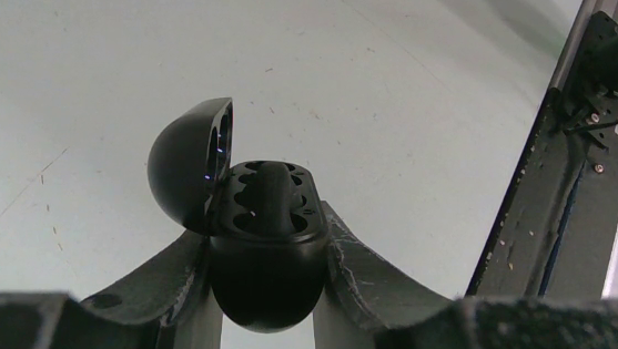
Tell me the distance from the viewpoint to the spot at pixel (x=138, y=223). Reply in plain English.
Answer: Estimated at 12.5 inches.
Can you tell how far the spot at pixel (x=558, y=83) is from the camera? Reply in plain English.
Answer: It's 21.7 inches away.
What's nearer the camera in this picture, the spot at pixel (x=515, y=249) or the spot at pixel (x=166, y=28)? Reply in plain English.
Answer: The nearer one is the spot at pixel (x=166, y=28).
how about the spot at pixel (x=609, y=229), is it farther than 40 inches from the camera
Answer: no
